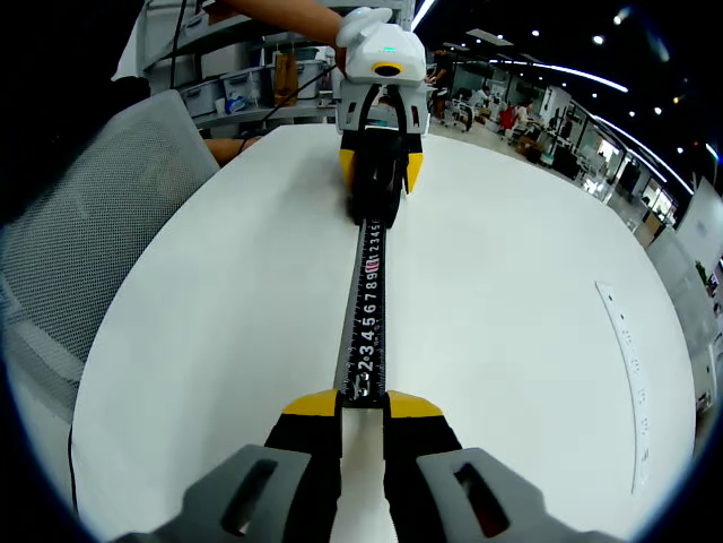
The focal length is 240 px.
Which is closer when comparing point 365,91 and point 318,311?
point 318,311

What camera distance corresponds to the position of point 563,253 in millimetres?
250

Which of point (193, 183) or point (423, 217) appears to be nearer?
point (423, 217)

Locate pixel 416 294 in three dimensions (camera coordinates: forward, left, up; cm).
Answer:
(18.3, -3.7, -1.1)

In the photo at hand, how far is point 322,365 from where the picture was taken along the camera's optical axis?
0.141 m

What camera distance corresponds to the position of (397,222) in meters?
0.241

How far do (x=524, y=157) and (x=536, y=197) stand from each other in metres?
4.129

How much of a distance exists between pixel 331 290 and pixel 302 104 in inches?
43.65

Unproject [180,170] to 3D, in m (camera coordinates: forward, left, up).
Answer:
(0.254, 0.292, 0.172)

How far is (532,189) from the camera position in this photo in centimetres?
38.0

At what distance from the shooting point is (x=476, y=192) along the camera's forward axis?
31.3cm

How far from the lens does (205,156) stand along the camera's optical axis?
0.284 metres

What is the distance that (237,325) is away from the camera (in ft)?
0.495

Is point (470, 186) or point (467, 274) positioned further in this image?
point (470, 186)

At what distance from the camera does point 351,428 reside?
0.117m

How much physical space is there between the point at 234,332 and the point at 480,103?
5.457m

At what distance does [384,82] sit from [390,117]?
2.593 ft

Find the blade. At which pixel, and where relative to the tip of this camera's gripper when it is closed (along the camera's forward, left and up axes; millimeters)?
(369, 306), offset (37, 3, 45)
